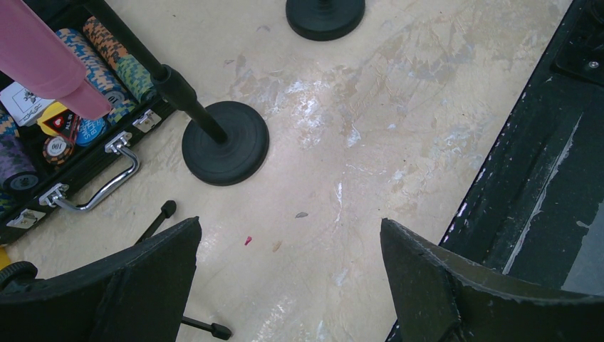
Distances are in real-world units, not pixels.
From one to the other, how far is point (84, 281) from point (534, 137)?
41.0cm

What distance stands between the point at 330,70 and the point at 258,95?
0.099m

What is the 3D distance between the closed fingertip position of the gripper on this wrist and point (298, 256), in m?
0.199

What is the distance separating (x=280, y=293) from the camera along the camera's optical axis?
1.074ft

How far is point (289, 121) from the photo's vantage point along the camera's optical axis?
0.384 m

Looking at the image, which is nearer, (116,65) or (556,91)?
(556,91)

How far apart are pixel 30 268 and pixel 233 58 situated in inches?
12.70

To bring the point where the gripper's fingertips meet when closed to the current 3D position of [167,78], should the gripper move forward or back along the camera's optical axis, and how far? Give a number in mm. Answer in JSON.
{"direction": "forward", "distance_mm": 97}

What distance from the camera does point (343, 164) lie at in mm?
360

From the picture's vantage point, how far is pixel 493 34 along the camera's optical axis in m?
0.385

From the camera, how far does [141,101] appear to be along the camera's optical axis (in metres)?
0.373

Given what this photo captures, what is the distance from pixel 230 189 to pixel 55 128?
0.246 meters

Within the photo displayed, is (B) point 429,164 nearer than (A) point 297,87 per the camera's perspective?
Yes

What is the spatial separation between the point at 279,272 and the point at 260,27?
1.090 feet

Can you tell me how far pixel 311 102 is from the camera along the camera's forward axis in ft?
1.274

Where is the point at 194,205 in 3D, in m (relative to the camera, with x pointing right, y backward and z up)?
(-0.136, -0.368, -0.038)

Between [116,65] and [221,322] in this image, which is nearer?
[221,322]

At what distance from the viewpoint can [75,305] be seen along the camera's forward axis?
6.6 cm

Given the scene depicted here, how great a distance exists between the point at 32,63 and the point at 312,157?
0.260m

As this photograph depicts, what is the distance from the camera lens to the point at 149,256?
9.7 cm

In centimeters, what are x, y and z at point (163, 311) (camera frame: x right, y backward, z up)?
(-5.1, -10.7, -4.8)

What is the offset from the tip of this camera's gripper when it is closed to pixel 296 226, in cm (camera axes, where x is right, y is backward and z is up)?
(-0.3, -19.7, -3.6)

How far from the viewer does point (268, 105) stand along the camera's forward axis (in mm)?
395

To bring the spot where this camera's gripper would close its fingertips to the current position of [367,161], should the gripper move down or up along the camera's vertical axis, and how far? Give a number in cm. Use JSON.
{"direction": "up", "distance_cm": 3.8}

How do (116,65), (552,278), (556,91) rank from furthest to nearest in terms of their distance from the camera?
1. (116,65)
2. (556,91)
3. (552,278)

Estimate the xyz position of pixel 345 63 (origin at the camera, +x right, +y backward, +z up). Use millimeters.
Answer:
(51, -398, 143)

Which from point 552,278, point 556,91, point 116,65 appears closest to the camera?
point 552,278
